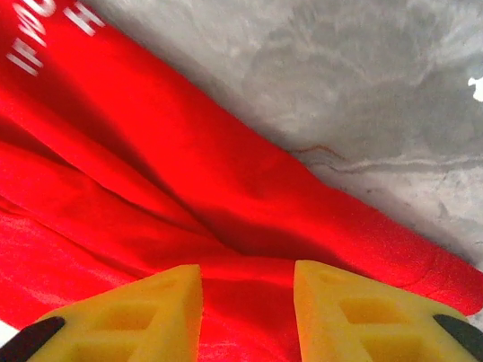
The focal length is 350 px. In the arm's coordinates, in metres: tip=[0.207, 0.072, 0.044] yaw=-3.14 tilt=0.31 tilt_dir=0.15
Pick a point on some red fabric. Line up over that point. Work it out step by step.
Red fabric: at (104, 177)
Spot straight below the gripper: (270, 220)
Offset right in the picture: about -0.058 m
Offset up in the picture: about 0.010 m
Picture right, in the arm's axes = (cos(yaw), sin(yaw)) = (cos(-3.14), sin(-3.14)) = (-1.000, -0.002)
Picture up, in the arm's axes = (-sin(yaw), cos(yaw)) = (0.002, -1.000)
Move = offset right * picture right + offset up * picture up = -0.058 * (-1.000, -0.002) + 0.010 * (0.002, -1.000) = (0.058, -0.010) m
Target = tip + move = (0.207, 0.072) + (0.058, -0.010) = (0.265, 0.062) m
Length of the move = sqrt(0.058^2 + (-0.010)^2) = 0.059 m
Lined up already (within 0.02 m)? 0.059 >= 0.02, so no
